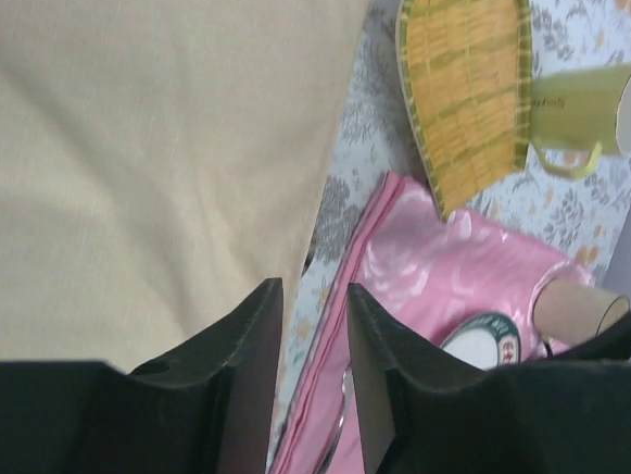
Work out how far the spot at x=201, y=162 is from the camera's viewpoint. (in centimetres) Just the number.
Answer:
29
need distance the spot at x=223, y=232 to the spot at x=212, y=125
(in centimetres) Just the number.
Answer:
7
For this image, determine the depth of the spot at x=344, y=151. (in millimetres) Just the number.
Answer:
352
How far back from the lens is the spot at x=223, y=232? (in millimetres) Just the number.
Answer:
309
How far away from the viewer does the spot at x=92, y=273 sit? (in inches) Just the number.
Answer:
10
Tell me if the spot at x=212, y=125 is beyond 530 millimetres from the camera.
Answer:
No.
